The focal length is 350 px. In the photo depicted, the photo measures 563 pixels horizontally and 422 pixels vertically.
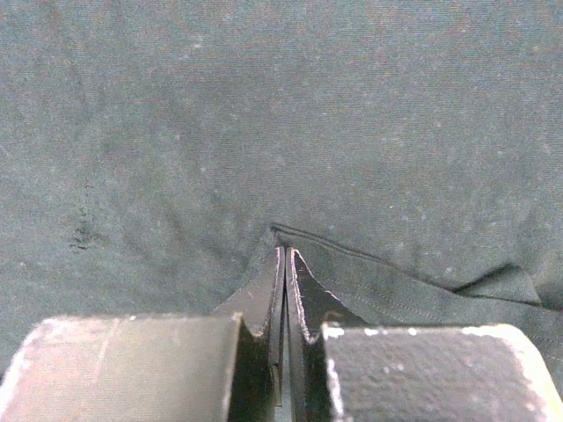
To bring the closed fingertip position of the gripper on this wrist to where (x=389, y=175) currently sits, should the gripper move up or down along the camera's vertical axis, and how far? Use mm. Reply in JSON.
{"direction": "up", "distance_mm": 35}

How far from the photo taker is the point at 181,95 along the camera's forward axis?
0.132 metres

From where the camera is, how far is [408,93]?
0.133 meters

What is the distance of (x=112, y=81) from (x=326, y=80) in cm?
8.1

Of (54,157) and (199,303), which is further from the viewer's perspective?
(199,303)

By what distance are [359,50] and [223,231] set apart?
0.299ft

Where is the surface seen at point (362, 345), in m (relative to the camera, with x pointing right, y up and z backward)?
(0.007, -0.012, -0.032)

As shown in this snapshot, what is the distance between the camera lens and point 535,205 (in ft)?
0.491

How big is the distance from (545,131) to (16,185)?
0.220 meters

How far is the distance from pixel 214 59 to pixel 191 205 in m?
0.059

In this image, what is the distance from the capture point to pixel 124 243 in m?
0.154

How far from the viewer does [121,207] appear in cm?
14.8

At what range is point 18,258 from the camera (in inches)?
6.15

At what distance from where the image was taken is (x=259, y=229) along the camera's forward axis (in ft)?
0.501

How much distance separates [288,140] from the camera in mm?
139

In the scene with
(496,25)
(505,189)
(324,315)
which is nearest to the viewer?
(324,315)

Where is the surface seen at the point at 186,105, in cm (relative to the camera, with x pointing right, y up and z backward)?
(-3.9, 4.3, -13.3)

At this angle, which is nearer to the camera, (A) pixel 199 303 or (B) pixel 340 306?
(B) pixel 340 306

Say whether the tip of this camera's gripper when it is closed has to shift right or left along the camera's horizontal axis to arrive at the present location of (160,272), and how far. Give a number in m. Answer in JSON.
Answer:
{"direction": "left", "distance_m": 0.058}

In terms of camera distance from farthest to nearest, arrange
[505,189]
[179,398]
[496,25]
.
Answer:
[505,189], [496,25], [179,398]

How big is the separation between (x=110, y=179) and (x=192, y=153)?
0.037 metres

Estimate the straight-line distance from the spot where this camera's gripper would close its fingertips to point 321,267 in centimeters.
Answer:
2.0

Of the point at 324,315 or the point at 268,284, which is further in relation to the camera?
the point at 268,284

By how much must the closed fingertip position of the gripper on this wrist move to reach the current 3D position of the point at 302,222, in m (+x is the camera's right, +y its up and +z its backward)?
(0.007, 0.015, -0.002)

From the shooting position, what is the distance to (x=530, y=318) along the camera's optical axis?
6.36 inches

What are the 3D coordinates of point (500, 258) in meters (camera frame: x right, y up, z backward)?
(0.099, -0.020, -0.160)

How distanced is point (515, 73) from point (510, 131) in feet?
0.072
